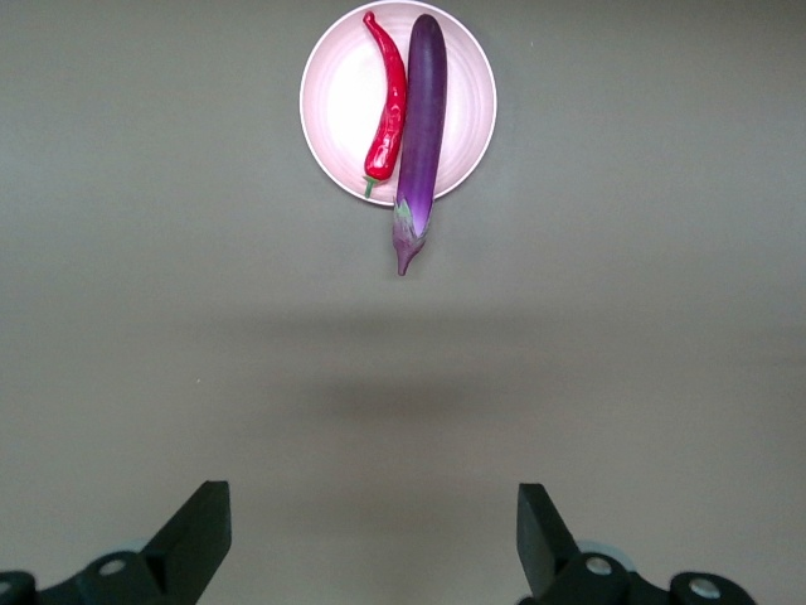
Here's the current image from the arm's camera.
Q1. What distance is the chili pepper at <382, 156> from the robot's fingertips? Use a full sentence.
A1. Distance from the claw tips to the chili pepper at <382, 156> is estimated at 15.3 inches.

Q2. In the wrist cam view, is the eggplant at <426, 88> up or down from where the gripper points, and by how much? Use a full sentence.
A2. Aligning the fingers with the eggplant at <426, 88>, as seen in the wrist camera, takes a vertical move of 9.5 inches up.

Q3. to get to the pink plate at <343, 91>, which way does the gripper go and how far on each axis
Use a full sentence.
A3. Along the gripper's own axes, the pink plate at <343, 91> is offset from the fingertips by 2.2 inches to the left, 10.0 inches up and 14.2 inches forward.

Q4. how far is the eggplant at <426, 88> in front of gripper along the direction its pointing
Use a full sentence.
A4. The gripper's remaining advance to be level with the eggplant at <426, 88> is 12.5 inches.

Q5. Sideways move to line up with the eggplant at <426, 88>, please. Use a full sentence.
A5. Taken left-right from the claw, the eggplant at <426, 88> is located 1.1 inches to the right.

